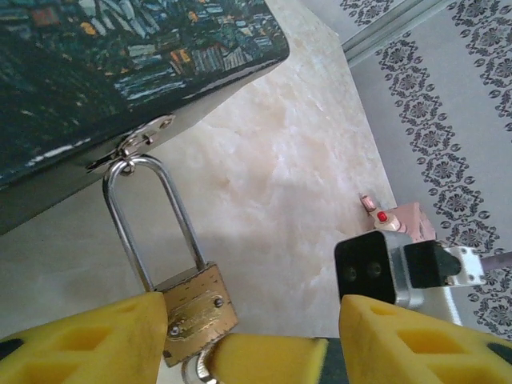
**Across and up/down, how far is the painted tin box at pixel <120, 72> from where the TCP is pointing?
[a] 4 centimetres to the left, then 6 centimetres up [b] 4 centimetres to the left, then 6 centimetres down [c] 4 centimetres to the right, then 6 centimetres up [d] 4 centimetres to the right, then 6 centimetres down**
a

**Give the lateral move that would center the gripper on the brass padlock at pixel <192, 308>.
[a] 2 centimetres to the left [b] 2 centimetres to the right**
a

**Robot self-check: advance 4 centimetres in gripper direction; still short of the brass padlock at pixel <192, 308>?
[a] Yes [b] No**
b

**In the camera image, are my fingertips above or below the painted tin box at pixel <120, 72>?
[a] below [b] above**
a

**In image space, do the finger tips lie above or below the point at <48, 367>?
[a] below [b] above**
b

